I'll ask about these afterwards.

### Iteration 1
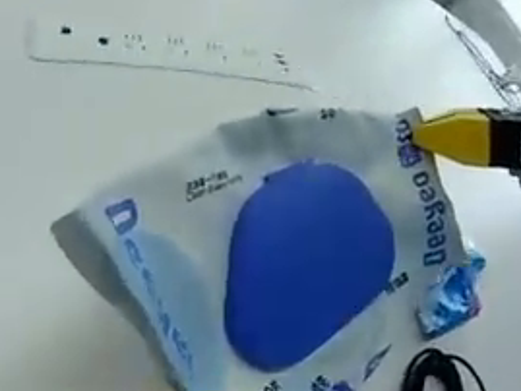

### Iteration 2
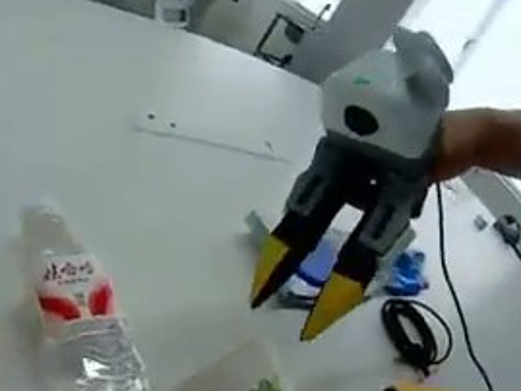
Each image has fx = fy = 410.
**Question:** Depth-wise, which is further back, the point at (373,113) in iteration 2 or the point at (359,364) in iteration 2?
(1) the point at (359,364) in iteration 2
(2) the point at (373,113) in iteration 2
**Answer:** (1)

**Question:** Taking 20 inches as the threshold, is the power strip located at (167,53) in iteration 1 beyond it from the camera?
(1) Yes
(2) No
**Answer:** (2)

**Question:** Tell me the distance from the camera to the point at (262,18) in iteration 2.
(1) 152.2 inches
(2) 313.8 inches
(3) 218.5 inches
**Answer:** (1)

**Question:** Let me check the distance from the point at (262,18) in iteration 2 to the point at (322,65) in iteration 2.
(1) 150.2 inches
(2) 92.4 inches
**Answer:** (2)

